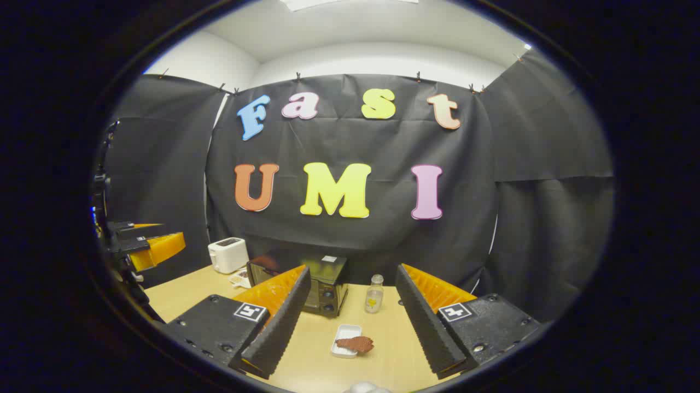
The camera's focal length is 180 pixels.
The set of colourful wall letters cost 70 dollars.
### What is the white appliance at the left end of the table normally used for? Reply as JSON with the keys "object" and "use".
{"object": "toaster", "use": "toasting bread"}

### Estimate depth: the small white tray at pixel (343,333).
~362 mm

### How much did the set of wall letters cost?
70 dollars

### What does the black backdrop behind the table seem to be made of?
It seems to be made of fabric.

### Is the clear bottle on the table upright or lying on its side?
Upright

